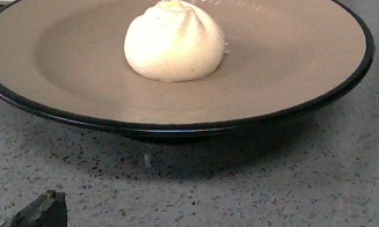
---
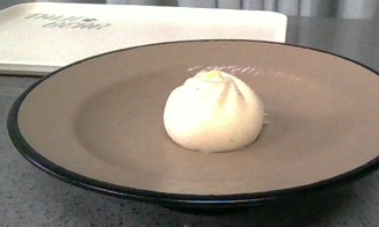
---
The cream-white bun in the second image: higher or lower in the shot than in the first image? lower
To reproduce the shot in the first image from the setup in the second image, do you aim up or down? down
